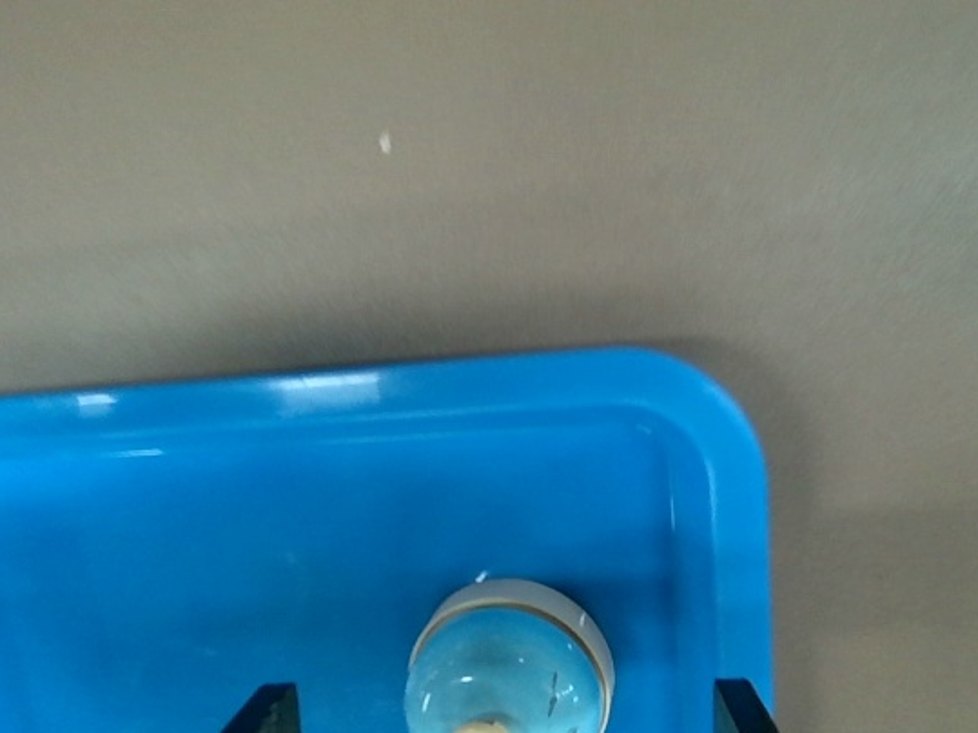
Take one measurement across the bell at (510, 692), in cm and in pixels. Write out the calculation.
True span ≈ 6.1 cm
Edges: (405, 692), (612, 692)
Span in pixels = 612 − 405 = 207 px
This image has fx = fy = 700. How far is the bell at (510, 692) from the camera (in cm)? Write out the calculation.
Depth = focal length × true span ÷ span in pixels = 700 × 6.1 ÷ 207 = 20.6 cm
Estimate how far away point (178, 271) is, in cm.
22.0
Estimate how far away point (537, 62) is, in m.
0.190
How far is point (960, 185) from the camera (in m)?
0.179
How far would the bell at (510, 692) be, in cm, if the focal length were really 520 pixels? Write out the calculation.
Depth = focal length × true span ÷ span in pixels = 520 × 6.1 ÷ 207 = 15.3 cm
